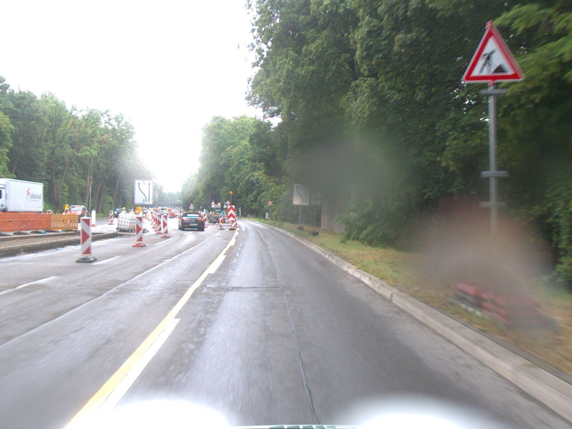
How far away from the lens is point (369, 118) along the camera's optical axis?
57.5 ft

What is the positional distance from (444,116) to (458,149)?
15.1 feet

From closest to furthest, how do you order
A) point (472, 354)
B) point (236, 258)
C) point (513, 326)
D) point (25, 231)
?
point (472, 354), point (513, 326), point (236, 258), point (25, 231)

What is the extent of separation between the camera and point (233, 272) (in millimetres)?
14674

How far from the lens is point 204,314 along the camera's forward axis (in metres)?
8.55

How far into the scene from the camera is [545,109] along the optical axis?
13297 millimetres

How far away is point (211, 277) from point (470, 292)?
256 inches

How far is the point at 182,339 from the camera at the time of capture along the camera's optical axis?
6.89m

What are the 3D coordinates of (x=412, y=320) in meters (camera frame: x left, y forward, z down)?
(-1.85, 8.43, 1.47)

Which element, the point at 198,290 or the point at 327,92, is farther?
the point at 327,92

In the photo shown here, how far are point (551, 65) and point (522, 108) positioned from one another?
4591 millimetres

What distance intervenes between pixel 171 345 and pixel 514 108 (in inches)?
462

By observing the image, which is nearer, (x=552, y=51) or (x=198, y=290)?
(x=552, y=51)

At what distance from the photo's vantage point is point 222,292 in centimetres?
1097

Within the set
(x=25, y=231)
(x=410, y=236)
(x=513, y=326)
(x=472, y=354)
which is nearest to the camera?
(x=472, y=354)

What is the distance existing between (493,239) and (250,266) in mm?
7810

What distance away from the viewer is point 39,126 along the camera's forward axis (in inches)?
2483

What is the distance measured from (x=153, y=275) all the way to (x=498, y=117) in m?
9.32

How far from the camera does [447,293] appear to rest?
9493mm

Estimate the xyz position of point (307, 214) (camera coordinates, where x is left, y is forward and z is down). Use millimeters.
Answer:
(-2453, 65751, -3)

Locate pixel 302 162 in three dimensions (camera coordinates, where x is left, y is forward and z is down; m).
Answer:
(-1.34, 45.97, -3.94)

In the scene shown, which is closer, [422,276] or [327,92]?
[422,276]

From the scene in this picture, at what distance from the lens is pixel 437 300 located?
9.21 m
